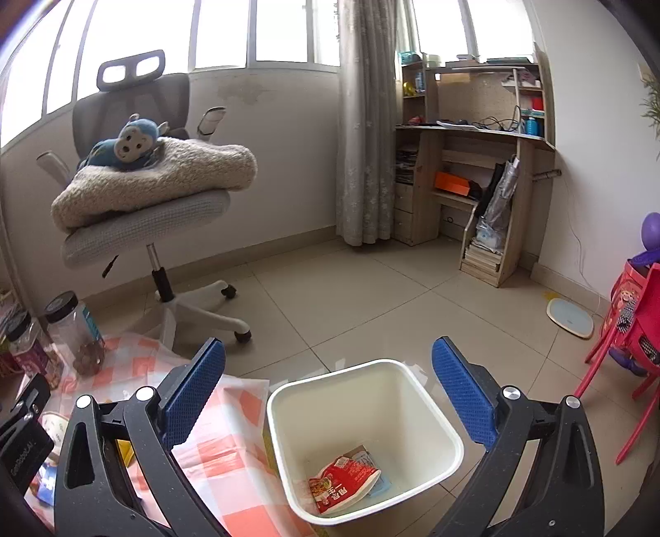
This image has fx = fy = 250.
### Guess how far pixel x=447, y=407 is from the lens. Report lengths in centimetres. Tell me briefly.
Relative to the camera, pixel x=447, y=407 sits at a depth of 55.4cm.

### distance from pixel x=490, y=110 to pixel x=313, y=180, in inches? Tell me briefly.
A string stretched from pixel x=490, y=110 to pixel x=313, y=180 would measure 45.9in.

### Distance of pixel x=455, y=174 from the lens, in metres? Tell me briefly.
From the viewpoint of this photo, pixel x=455, y=174 is 1.369m away.

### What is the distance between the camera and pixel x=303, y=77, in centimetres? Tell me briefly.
Pixel x=303, y=77 appears at a camera distance of 112.3cm.

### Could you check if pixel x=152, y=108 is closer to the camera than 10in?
No.

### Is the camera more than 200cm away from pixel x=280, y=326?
No.

